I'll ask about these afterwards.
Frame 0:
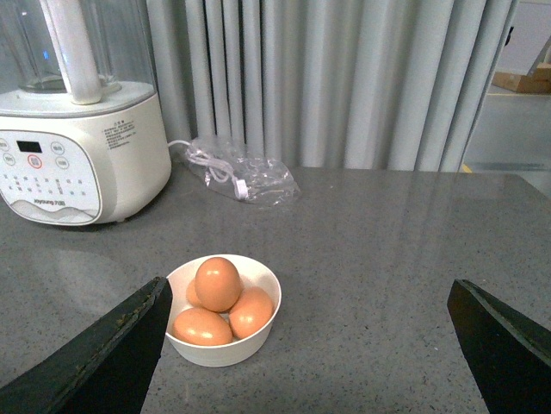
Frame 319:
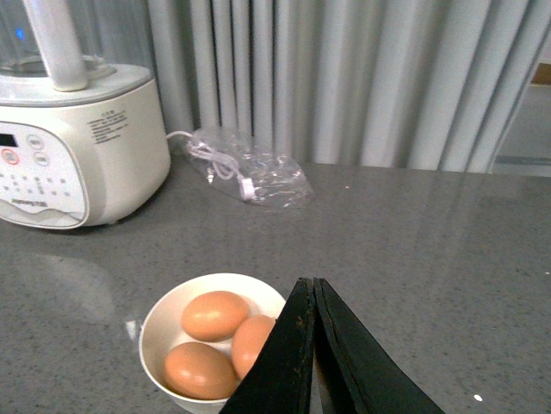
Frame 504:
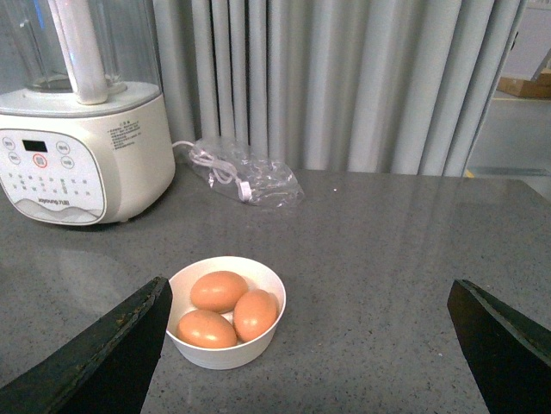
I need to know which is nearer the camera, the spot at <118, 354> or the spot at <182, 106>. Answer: the spot at <118, 354>
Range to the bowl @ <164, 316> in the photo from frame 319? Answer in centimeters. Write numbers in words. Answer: twenty-eight centimetres
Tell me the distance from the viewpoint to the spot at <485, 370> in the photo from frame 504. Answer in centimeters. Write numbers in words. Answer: nine centimetres
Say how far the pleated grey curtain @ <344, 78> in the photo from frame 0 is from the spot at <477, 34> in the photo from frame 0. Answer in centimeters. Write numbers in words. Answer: twenty-three centimetres
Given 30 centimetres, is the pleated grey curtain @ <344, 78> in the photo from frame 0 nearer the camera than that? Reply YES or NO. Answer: NO
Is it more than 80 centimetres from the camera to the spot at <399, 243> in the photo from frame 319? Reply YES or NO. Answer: NO
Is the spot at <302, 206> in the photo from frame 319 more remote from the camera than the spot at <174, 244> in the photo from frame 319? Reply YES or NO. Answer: YES
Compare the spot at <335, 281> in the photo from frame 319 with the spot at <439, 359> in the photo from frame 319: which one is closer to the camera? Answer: the spot at <439, 359> in the photo from frame 319
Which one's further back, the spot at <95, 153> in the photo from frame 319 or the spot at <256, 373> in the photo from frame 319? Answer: the spot at <95, 153> in the photo from frame 319
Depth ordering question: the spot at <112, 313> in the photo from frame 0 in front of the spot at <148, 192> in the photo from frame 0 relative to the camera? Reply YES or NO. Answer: YES
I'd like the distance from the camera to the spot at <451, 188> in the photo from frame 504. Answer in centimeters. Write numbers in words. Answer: sixty-five centimetres
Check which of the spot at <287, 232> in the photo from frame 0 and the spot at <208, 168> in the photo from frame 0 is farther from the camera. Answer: the spot at <208, 168> in the photo from frame 0
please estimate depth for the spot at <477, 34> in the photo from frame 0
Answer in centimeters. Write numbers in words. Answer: fifty-six centimetres
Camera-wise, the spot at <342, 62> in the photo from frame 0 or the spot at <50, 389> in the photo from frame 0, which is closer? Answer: the spot at <50, 389> in the photo from frame 0
